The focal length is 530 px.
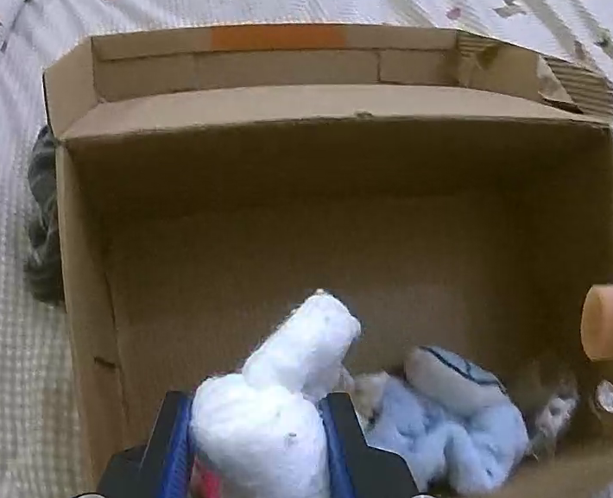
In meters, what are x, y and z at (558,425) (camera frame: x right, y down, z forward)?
(0.148, 0.100, 0.272)

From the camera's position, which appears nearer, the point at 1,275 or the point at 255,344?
the point at 255,344

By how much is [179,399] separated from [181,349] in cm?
17.2

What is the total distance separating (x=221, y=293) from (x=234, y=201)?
5.1 cm

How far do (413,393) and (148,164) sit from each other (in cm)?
17.7

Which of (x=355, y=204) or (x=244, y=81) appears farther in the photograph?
(x=244, y=81)

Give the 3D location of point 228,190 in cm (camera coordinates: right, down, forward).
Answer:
(-4.0, -3.0, 27.1)

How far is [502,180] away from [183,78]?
0.751ft

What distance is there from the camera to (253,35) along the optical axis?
36.3 centimetres

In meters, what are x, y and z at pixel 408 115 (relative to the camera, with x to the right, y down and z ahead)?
(0.045, -0.058, 0.225)

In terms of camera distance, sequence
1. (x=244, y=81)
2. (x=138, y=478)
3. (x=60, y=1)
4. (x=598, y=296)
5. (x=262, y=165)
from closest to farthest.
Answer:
(x=138, y=478) < (x=598, y=296) < (x=262, y=165) < (x=244, y=81) < (x=60, y=1)

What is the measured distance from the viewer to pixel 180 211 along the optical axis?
11.40 inches

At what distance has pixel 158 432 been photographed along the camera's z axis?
0.326 ft

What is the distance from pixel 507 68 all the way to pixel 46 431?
381 millimetres

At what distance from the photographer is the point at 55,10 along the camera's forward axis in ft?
1.694

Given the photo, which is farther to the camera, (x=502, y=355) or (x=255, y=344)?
(x=502, y=355)

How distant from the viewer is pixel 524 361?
1.051 feet

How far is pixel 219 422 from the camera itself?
105 mm

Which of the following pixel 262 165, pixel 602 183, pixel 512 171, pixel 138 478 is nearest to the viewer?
pixel 138 478

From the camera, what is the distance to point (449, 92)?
11.85 inches

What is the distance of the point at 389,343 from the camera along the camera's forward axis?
0.304 m

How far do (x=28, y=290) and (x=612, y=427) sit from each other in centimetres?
38.1

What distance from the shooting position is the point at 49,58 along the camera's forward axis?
18.23 inches
